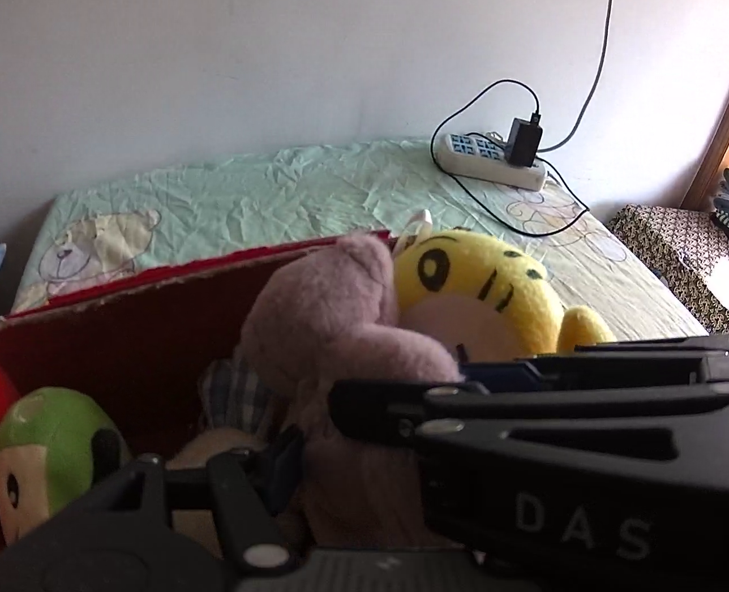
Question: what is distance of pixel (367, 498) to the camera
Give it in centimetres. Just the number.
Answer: 11.0

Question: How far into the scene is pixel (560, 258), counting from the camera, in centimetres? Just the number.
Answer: 47.0

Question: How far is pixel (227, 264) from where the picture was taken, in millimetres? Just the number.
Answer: 198

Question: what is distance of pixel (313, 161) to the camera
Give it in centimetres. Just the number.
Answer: 57.6

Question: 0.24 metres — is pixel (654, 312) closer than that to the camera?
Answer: no

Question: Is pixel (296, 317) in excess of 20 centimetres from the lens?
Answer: no

